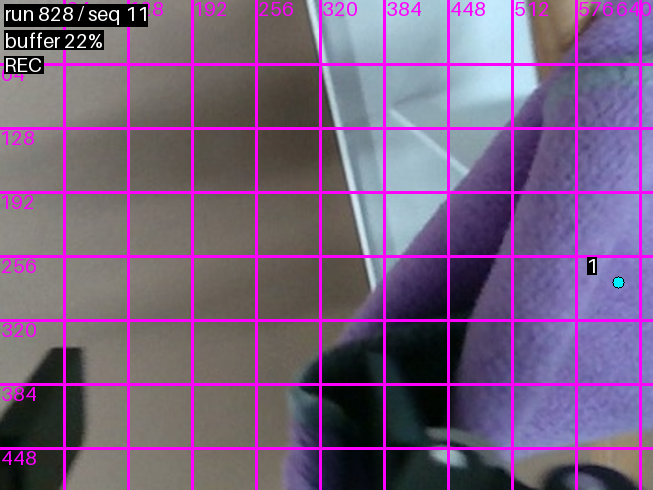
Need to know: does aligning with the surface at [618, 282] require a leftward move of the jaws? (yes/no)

No.

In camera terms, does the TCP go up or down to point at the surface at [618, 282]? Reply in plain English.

In the picture, up.

